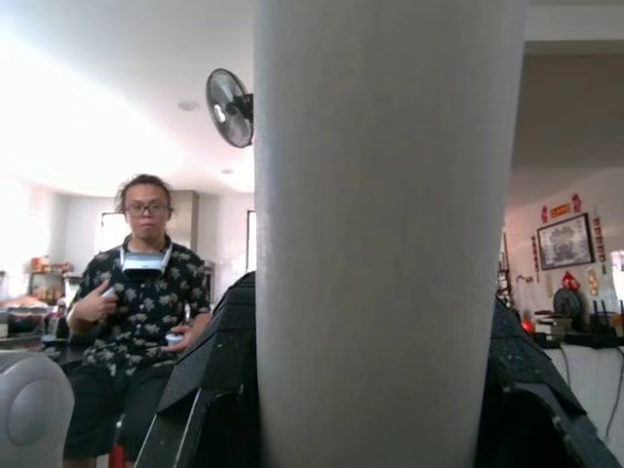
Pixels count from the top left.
the spot at pixel column 244, row 371 camera range - 61mm
the spot at pixel column 317, row 240 z distance from camera - 54mm
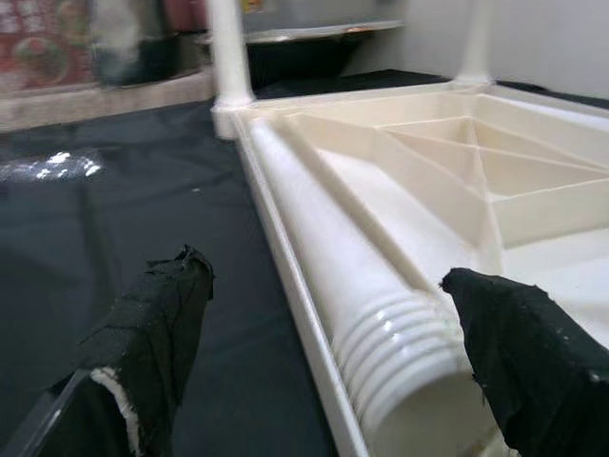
the black cloth at column 114, row 219 camera range - 304mm
the spot at pixel column 345, row 340 z distance from camera - 119mm
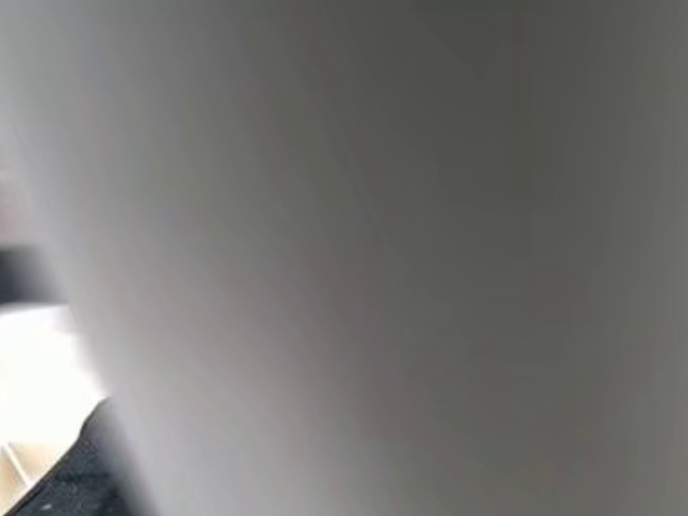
the spot at pixel column 127, row 484 camera range - 72mm
the leg at column 433, row 259 z distance from camera - 51mm
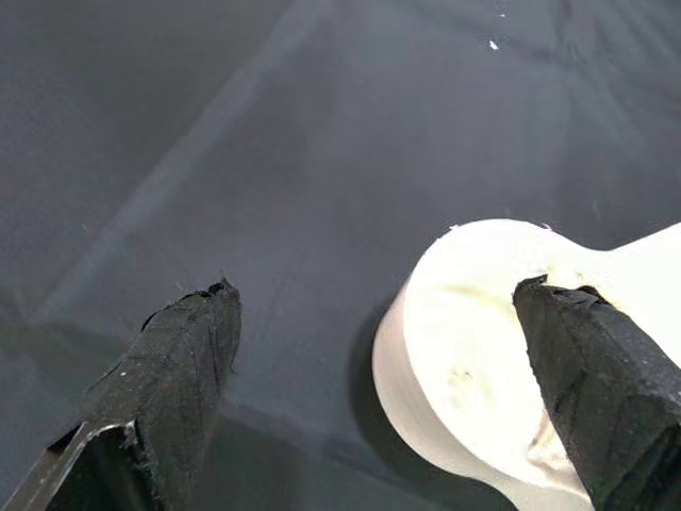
the spot at pixel column 281, row 329 camera range - 215mm
the spot at pixel column 39, row 242 z distance from camera - 203mm
